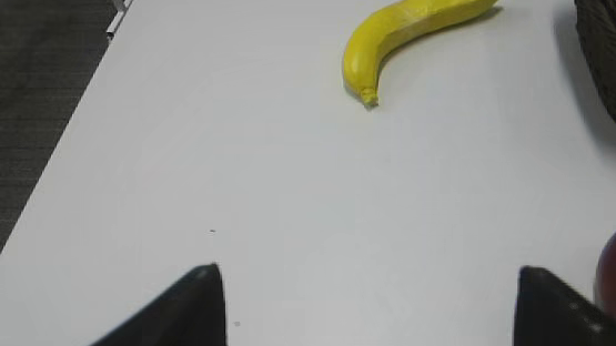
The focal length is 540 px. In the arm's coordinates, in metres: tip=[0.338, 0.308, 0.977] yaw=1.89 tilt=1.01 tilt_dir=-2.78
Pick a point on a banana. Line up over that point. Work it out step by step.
Banana: pixel (411, 27)
Going straight down, the gripper lands: below the picture
Error right in the picture ~ 0.031 m
Error up in the picture ~ 0.343 m
Picture right, in the arm's axes = (cos(yaw), sin(yaw)) = (cos(1.89), sin(1.89)) = (-0.314, 0.949)
Picture up, in the arm's axes = (-sin(yaw), cos(yaw)) = (-0.949, -0.314)
Move = error right * picture right + error up * picture up = 0.031 * (-0.314, 0.949) + 0.343 * (-0.949, -0.314) = (-0.335, -0.078) m
Target = tip + move = (0.338, 0.308) + (-0.335, -0.078) = (0.003, 0.230) m
Distance to move = sqrt((-0.335)**2 + (-0.078)**2) = 0.344 m
Lined up before the move (within 0.02 m)? 0.344 >= 0.02, so no
